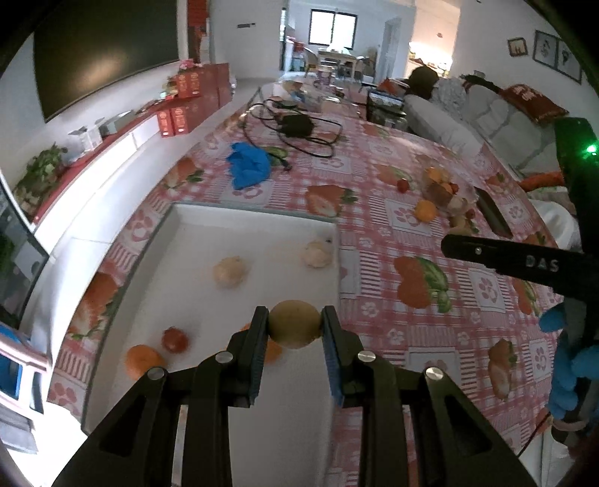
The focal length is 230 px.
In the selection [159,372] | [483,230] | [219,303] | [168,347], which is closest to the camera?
[159,372]

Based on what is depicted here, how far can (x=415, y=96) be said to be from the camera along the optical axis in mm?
1798

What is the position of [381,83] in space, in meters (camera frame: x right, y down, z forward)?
(0.965, -1.896, 1.874)

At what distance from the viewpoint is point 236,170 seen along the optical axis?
34.4 cm

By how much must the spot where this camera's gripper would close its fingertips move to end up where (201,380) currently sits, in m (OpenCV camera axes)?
(-0.028, 0.004, -0.071)

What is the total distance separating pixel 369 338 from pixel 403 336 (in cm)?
3.9

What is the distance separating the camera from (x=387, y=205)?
0.336 m

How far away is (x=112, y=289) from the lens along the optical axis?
20.0cm

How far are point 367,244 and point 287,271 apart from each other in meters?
0.110

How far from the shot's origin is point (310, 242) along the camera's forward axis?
0.246m

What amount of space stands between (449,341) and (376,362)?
0.207 metres

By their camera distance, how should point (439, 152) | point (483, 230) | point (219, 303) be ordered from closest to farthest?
point (219, 303)
point (483, 230)
point (439, 152)

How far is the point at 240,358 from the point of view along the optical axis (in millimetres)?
74

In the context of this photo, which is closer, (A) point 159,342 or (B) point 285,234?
(A) point 159,342

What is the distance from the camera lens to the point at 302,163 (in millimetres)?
392

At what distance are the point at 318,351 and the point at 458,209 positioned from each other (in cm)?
33.8

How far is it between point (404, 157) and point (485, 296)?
1.198 feet

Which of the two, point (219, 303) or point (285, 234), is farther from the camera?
point (285, 234)

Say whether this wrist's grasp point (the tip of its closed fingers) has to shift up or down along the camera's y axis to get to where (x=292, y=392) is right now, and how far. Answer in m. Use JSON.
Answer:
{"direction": "down", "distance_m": 0.079}

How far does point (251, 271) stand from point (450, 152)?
2.304 ft

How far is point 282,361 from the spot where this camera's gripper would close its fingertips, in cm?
7.9

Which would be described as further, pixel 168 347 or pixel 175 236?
pixel 175 236

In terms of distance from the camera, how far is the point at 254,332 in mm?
89

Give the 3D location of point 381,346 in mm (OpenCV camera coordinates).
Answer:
(85, 88, 200)

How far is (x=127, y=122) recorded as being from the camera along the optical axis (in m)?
1.268

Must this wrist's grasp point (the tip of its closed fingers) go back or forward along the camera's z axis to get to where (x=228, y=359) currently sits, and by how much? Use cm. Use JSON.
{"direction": "back", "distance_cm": 5.8}

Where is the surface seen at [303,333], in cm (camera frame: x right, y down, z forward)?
(0.4, 3.6, 10.4)
